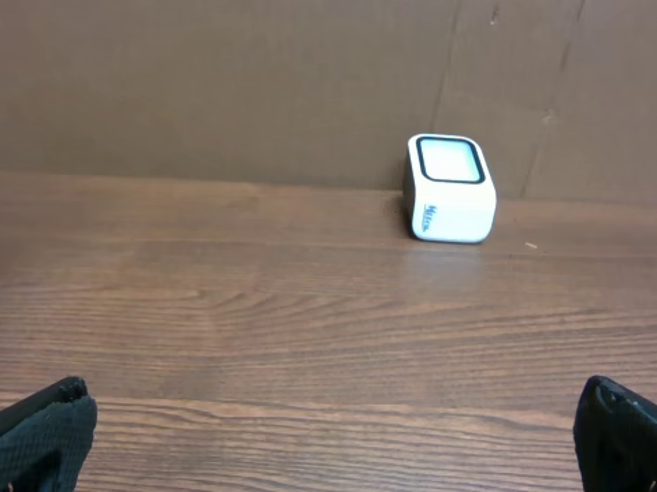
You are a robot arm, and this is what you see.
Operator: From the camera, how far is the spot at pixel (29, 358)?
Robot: Depth: 0.314 m.
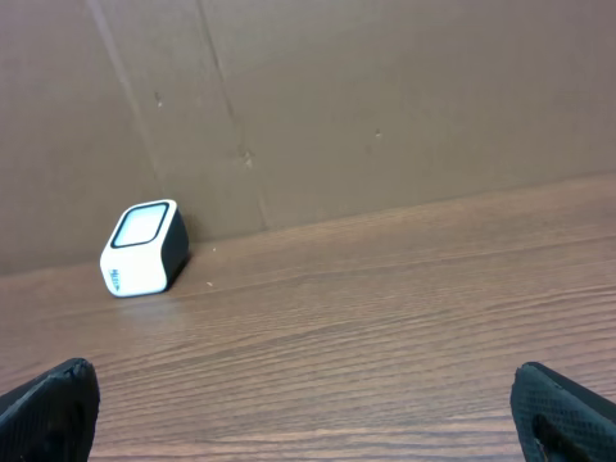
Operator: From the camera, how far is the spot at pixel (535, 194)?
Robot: Depth: 0.559 m.
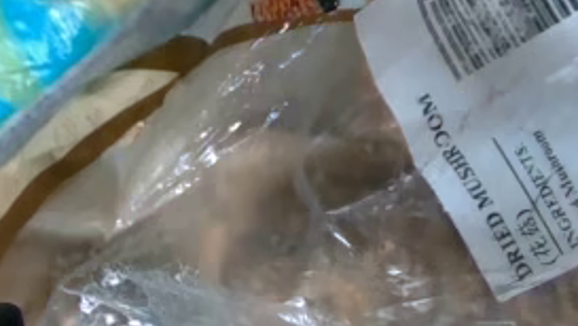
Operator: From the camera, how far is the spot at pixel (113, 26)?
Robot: Depth: 0.108 m.
